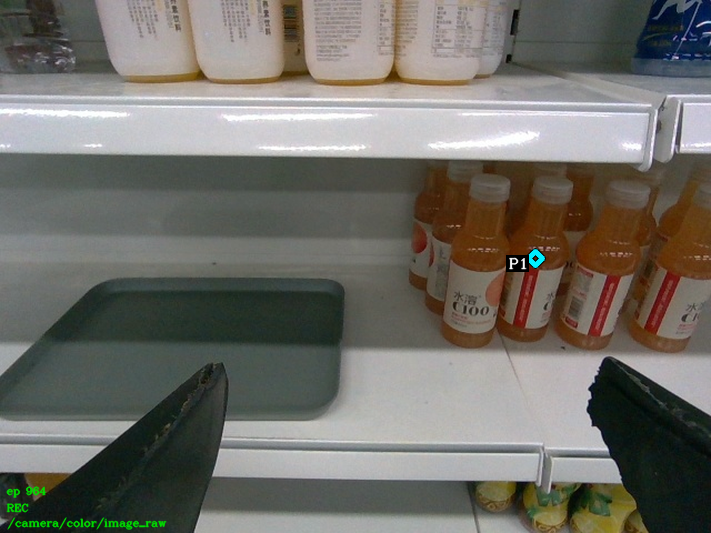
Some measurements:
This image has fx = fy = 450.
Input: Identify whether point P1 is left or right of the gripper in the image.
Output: right
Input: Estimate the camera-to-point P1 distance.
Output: 486 mm
